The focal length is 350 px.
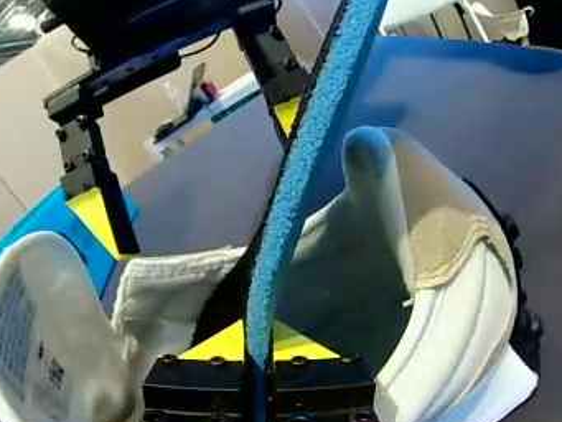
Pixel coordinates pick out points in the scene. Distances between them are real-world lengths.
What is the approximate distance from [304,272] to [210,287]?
0.04 metres

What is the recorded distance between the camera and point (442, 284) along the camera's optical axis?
0.09m

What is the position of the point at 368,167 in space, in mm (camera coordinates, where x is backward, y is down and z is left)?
(-110, -14, -28)

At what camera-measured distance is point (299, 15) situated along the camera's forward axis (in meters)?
1.83

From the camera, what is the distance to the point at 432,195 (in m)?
0.10

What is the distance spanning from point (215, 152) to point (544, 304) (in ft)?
2.02

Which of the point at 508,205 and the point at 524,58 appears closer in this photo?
the point at 508,205

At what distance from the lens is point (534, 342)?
0.11m

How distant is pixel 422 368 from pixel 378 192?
57 mm

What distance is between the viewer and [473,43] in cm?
41.7

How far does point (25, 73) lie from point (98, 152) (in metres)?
2.73

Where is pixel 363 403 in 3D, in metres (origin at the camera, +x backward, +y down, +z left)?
(-0.072, 0.046, -0.020)

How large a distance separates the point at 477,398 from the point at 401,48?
2.017ft

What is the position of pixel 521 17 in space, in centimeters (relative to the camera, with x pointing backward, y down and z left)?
(-119.7, -90.7, -119.5)

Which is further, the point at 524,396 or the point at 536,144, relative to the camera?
the point at 536,144

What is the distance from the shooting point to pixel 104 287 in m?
0.43

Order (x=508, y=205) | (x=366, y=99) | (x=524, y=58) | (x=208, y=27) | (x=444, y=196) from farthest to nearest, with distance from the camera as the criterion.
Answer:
(x=366, y=99) > (x=524, y=58) > (x=508, y=205) > (x=208, y=27) > (x=444, y=196)

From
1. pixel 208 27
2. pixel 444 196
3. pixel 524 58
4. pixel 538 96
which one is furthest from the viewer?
pixel 524 58

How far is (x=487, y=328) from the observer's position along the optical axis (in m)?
0.09

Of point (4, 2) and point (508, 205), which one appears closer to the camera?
point (508, 205)

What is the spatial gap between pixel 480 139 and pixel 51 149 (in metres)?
2.66

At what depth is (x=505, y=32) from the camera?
1.32 m

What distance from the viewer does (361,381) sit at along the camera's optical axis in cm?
7.4
